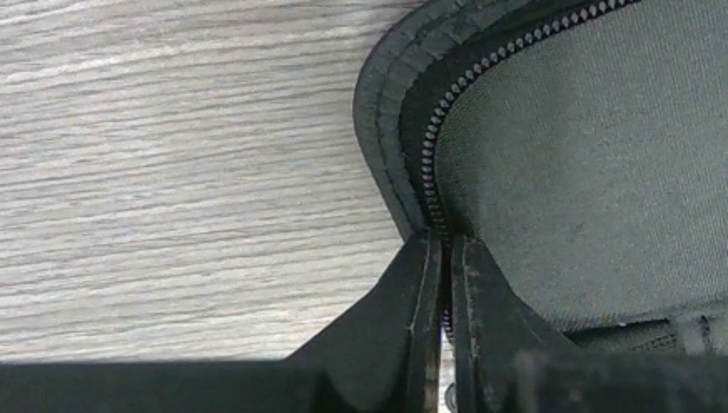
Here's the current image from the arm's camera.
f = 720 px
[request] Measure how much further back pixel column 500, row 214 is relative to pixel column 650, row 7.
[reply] About 2.5 cm
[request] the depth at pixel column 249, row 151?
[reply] About 14.7 cm
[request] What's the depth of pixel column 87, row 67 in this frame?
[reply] About 13.8 cm
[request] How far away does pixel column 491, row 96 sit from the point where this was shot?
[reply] About 13.3 cm
